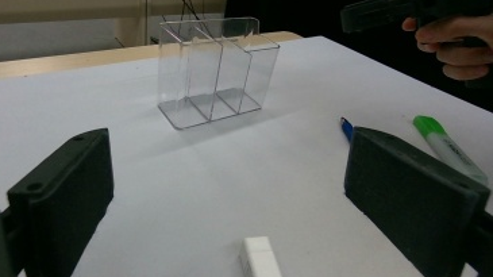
how wide the organiser is?
a: 13.1 centimetres b: 28.6 centimetres
Answer:
a
From the camera's point of view, is the blue pen located at [346, 123] or the organiser farther away?
a: the blue pen b: the organiser
Answer:
a
